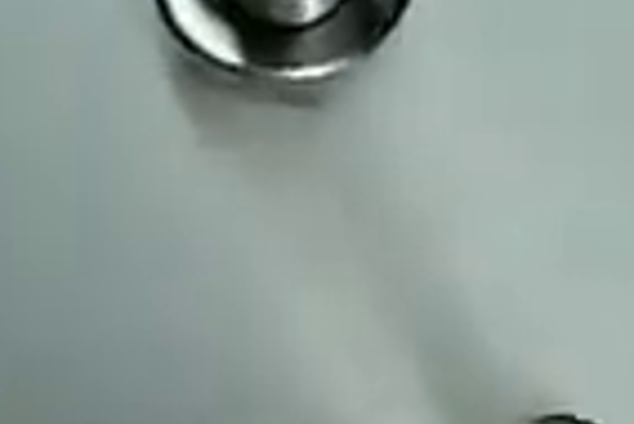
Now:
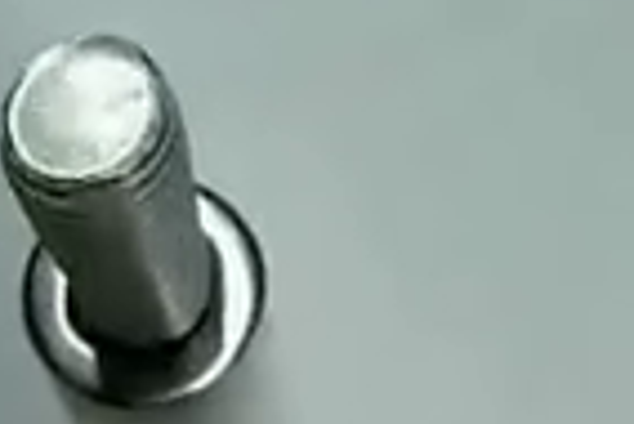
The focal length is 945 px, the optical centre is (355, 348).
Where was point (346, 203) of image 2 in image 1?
out of view
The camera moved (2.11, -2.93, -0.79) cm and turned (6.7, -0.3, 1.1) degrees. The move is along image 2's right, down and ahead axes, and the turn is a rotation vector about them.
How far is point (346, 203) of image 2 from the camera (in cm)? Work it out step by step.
In image 1: out of view, so can't triangulate
Estimated depth ≈ 16.1 cm
